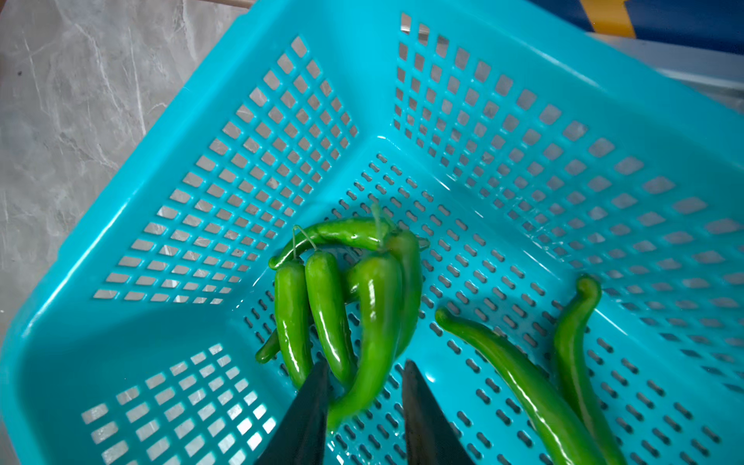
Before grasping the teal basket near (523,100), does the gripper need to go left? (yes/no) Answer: no
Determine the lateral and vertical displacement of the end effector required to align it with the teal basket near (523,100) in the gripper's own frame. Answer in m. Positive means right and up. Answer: (0.066, 0.083)
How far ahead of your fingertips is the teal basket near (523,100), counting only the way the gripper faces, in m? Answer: 0.060
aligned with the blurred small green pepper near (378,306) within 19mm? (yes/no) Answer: yes
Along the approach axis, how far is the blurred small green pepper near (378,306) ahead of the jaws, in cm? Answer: 4.1
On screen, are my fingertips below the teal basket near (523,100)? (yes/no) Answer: yes
